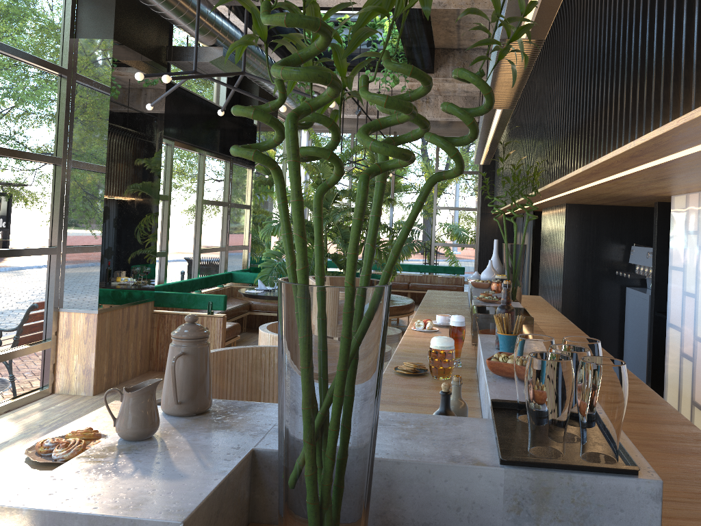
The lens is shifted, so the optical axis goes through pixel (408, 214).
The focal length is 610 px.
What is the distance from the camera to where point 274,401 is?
8.70ft

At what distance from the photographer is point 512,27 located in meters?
1.14

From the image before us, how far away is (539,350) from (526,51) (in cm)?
114

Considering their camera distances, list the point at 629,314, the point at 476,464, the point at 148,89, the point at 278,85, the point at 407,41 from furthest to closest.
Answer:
the point at 407,41, the point at 629,314, the point at 148,89, the point at 476,464, the point at 278,85

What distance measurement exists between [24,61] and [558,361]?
5417 millimetres

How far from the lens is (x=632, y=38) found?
268 centimetres

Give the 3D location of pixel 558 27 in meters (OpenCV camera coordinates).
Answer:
(1.16, -1.44, 4.70)

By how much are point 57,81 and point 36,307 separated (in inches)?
80.5

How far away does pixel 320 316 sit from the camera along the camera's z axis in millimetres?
988

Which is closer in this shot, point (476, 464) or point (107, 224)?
point (476, 464)

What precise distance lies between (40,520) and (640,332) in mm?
6156

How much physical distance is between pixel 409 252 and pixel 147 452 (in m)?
12.4

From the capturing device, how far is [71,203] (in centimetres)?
560

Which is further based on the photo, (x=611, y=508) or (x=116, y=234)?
(x=116, y=234)

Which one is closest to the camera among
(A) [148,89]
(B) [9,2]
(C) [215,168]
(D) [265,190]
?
(B) [9,2]

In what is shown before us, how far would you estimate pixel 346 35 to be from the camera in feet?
30.1

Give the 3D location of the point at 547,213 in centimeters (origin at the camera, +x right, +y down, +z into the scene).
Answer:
(195, -1, 855)

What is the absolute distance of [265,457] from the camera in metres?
1.25

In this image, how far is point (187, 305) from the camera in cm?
655

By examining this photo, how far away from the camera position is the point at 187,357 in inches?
56.6

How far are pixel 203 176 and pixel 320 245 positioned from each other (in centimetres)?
793

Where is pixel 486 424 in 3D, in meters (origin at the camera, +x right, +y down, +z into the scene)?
(0.19, 0.51, 1.47)

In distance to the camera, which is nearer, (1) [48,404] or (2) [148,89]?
(1) [48,404]
